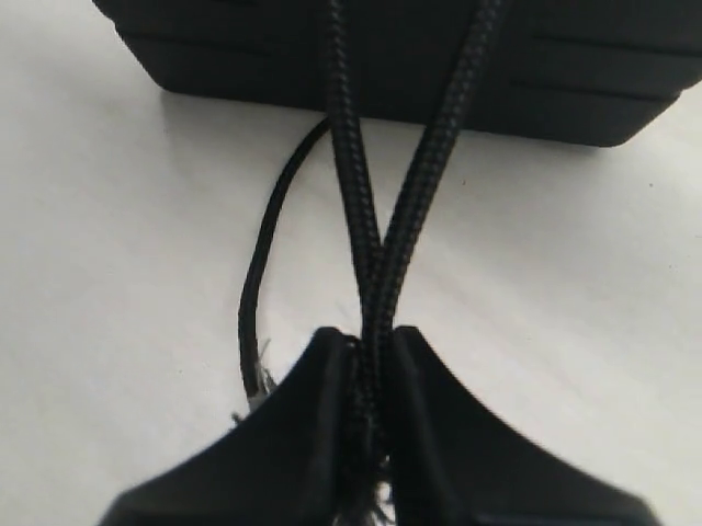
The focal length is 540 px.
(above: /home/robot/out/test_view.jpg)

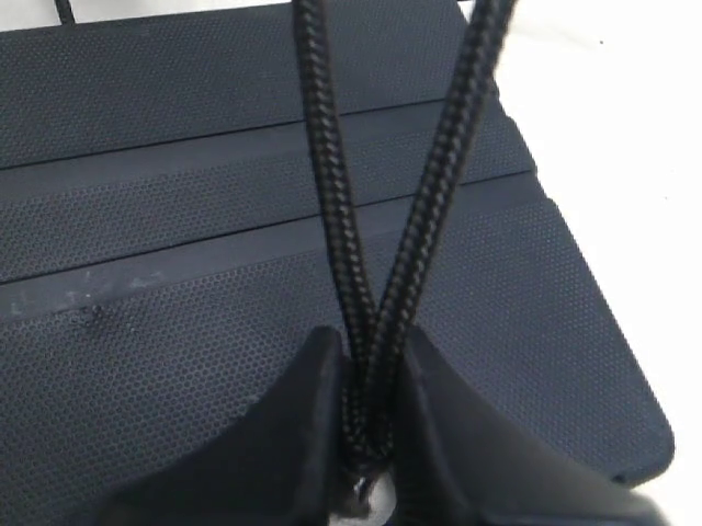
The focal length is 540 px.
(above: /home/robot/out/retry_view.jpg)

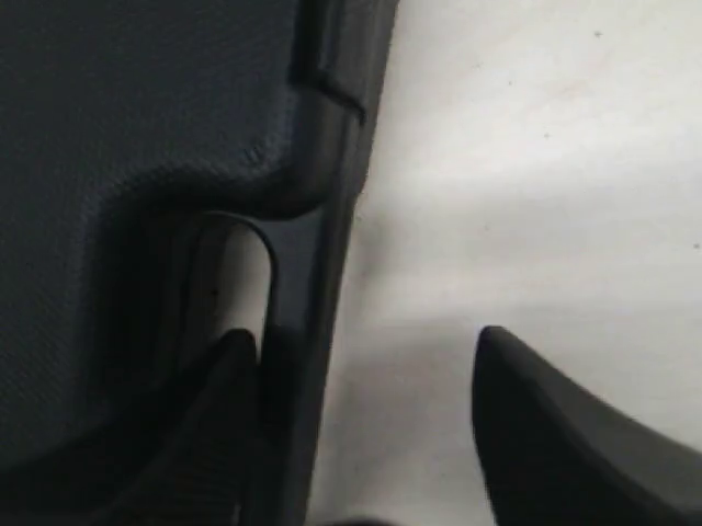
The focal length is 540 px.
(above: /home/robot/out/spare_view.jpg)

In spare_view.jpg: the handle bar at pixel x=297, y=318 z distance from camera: 4.1 in
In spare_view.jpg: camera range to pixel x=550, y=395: 3.4 in
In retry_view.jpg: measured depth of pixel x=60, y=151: 6.8 in
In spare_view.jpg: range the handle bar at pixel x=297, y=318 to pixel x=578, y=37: 4.2 in
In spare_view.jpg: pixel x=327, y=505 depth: 6.5 in
